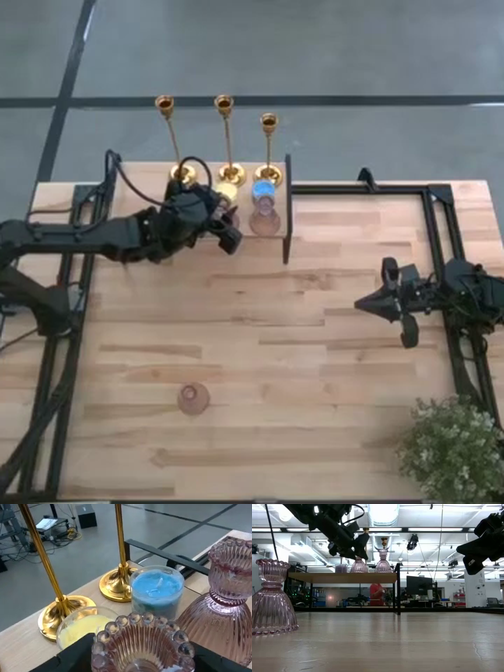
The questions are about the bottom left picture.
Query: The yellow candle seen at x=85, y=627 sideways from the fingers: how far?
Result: 3.5cm left
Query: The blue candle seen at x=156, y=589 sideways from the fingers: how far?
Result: 3.0cm right
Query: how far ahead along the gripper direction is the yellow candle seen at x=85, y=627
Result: About 4.4cm
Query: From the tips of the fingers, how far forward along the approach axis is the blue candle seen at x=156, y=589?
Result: About 8.1cm
